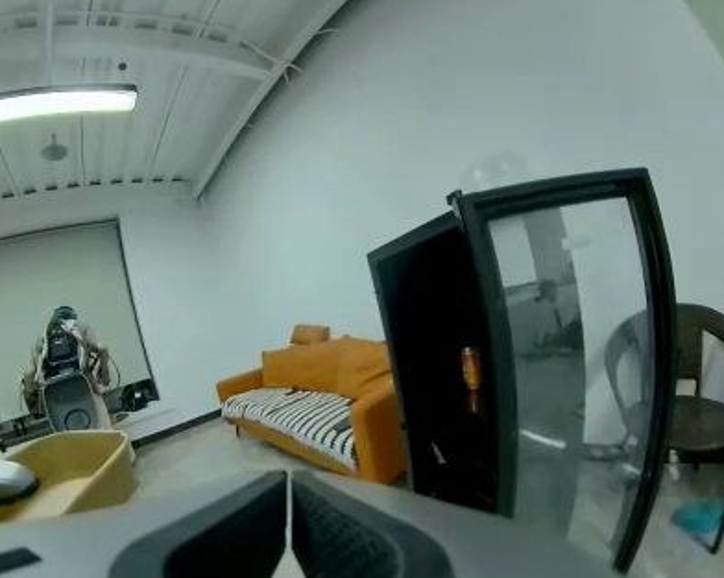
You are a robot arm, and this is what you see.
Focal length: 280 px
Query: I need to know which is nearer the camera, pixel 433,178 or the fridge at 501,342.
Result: fridge at 501,342
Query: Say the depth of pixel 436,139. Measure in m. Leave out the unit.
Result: 1.342
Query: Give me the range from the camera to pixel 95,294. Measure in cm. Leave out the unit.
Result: 206.7
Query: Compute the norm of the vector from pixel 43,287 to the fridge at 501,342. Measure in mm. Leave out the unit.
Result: 3552
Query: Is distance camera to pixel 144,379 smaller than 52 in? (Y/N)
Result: N
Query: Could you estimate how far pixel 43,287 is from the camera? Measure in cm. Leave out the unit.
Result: 167.3
